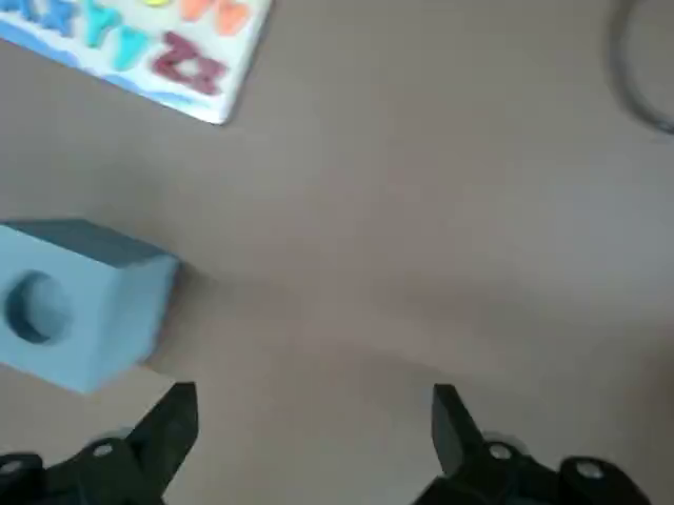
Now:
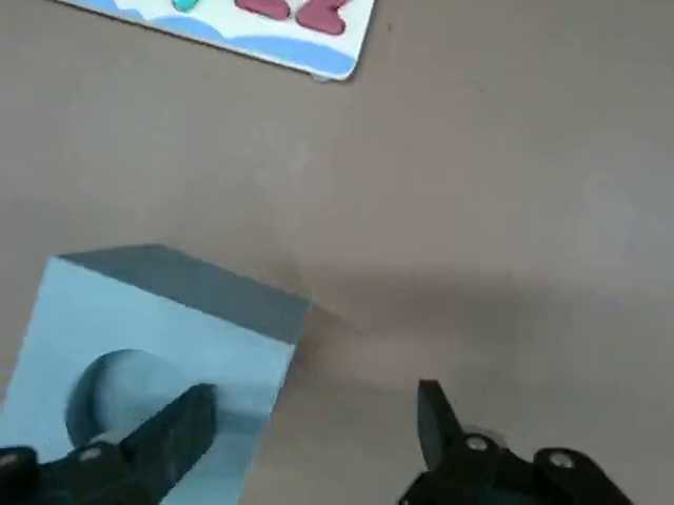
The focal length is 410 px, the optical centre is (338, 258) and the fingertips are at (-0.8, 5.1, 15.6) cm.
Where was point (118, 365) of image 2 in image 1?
[37, 284]
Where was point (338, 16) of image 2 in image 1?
[216, 84]
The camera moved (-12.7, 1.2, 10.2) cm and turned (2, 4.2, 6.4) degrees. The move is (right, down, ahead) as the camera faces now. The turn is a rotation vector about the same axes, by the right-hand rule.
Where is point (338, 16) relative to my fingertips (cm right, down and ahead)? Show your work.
In image 1: (216, 84)
Lens distortion: small
With the camera's turn undone = (216, 84) rotated by (-2, -4.2, -6.4) degrees = (166, 113)
Disparity in x = 166 - 338 = -172 px
Pixels from centre = 166 - 338 = -172 px
Depth = (focal length · move right - pixels from centre · move ahead) / disparity = (410 · (-12.7) - (-172) · 10.2) / (-172) = (-5207 - (-1754.4)) / (-172) = -3452.6 / (-172) = 20.1 cm
Right of the camera = (x - centre x) · depth / focal length = (338 - 338) · 20.1 / 410 = 0.0 cm
Down from the camera = (y - centre y) · depth / focal length = (16 - 258) · 20.1 / 410 = -11.9 cm
From the fingertips = (right, down, depth) - fingertips = (0.0, -11.9, 20.1) - (-0.8, 5.1, 15.6) = (0.8, -17.0, 4.5) cm
Between the fingers? no
